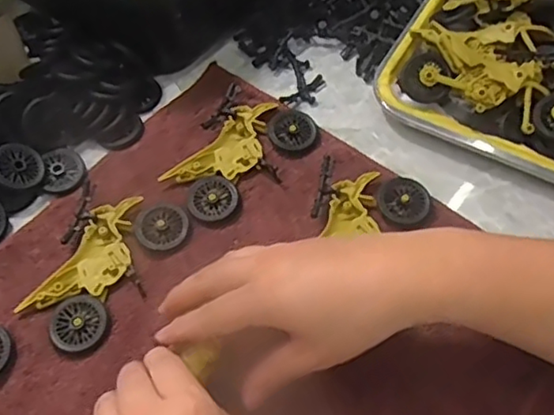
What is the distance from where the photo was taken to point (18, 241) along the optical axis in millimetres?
433

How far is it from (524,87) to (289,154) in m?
0.183

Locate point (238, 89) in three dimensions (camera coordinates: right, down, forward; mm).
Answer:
(-31, -96, 499)

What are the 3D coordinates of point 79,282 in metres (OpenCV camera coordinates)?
(-0.131, 0.050, 0.408)

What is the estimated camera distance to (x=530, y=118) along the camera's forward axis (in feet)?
1.507

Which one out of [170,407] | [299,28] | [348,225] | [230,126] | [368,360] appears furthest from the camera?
[299,28]

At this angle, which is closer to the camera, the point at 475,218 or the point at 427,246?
the point at 427,246

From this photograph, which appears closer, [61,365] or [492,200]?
[61,365]

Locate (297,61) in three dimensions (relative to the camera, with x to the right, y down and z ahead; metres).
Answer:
(0.017, -0.124, 0.521)

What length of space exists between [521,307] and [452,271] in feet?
0.127

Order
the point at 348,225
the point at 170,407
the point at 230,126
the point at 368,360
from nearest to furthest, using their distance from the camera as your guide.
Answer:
1. the point at 170,407
2. the point at 368,360
3. the point at 348,225
4. the point at 230,126

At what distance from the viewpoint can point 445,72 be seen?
471 mm

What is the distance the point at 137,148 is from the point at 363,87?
0.192 meters

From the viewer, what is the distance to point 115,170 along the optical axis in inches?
18.01

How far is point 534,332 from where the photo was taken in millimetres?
313

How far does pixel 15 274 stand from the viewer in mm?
418

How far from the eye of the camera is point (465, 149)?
0.465 m

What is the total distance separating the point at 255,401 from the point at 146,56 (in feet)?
1.031

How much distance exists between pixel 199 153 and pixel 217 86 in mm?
73

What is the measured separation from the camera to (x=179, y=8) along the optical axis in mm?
481

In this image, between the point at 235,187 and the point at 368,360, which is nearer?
the point at 368,360

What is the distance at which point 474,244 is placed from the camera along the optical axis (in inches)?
12.45

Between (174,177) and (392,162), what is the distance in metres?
0.164
